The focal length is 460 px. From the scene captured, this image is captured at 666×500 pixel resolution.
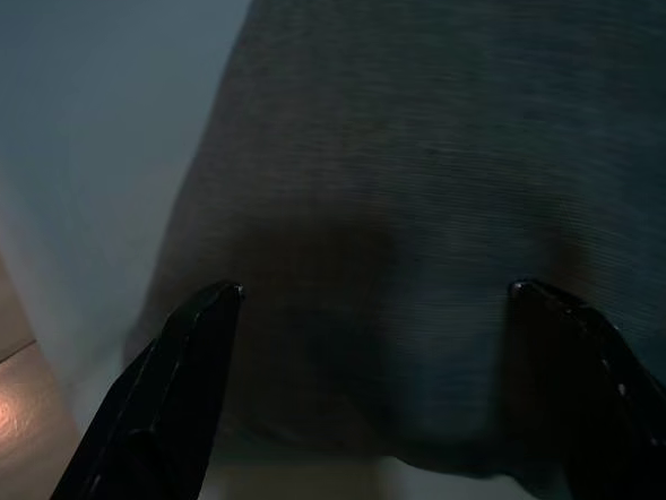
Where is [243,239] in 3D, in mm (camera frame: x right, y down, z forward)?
(-25, -3, 129)

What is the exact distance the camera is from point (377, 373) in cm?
11.9

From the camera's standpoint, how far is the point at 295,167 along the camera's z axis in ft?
0.405

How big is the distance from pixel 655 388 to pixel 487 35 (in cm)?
8.2

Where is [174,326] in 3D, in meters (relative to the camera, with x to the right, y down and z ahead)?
(-0.030, 0.015, 0.089)

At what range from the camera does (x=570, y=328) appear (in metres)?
0.086

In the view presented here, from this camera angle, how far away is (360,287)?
11.4 centimetres

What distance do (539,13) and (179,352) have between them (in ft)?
0.347

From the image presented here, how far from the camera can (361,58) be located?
0.121 m

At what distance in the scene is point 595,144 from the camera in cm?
9.9

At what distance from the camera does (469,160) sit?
0.349 feet

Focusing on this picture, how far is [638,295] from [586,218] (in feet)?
0.069

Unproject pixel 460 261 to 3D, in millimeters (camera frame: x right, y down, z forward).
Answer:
(30, 3, 106)

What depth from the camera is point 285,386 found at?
119mm

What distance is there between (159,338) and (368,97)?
7.7 centimetres

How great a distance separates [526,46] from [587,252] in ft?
0.160

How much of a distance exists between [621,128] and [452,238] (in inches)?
1.73

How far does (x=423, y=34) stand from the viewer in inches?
4.48
